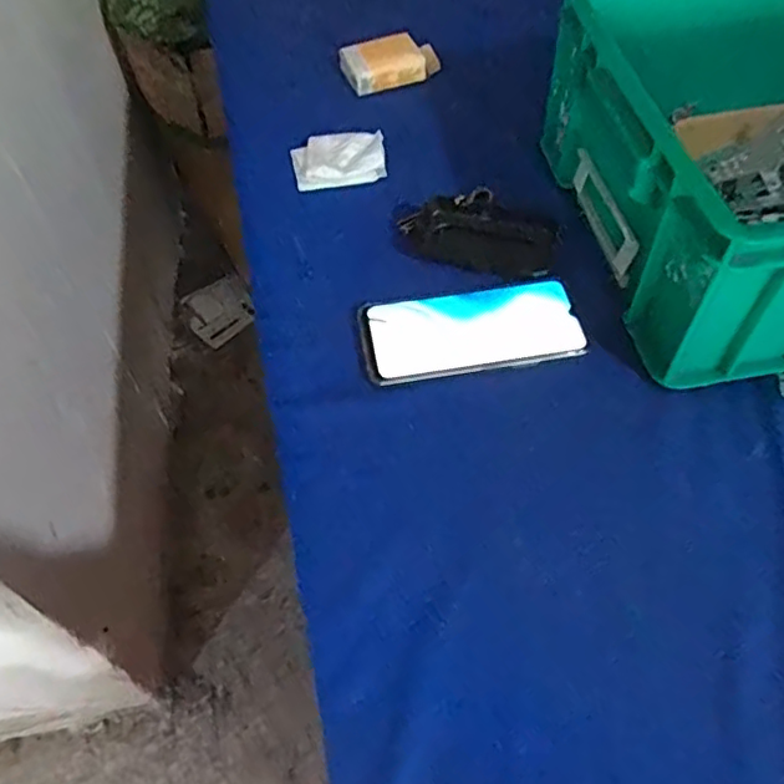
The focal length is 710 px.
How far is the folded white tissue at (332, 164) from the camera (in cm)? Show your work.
Edges: (292, 166), (385, 154)
Actual span across the line of sight ≈ 8.4 cm
Span in pixels = √((385 − 292)² + (166 − 154)²) = 94 px
Distance = focal length × actual span / span in pixels = 710 × 8.4 / 94 = 63.4 cm
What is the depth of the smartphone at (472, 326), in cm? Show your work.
Edges: (361, 347), (577, 319)
Actual span across the line of sight ≈ 16.2 cm
Span in pixels = √((577 − 361)² + (347 − 319)²) = 218 px
Distance = focal length × actual span / span in pixels = 710 × 16.2 / 218 = 52.8 cm
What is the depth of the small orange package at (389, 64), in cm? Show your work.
Edges: (343, 74), (434, 51)
Actual span across the line of sight ≈ 9.5 cm
Span in pixels = √((434 − 343)² + (74 − 51)²) = 94 px
Distance = focal length × actual span / span in pixels = 710 × 9.5 / 94 = 71.8 cm
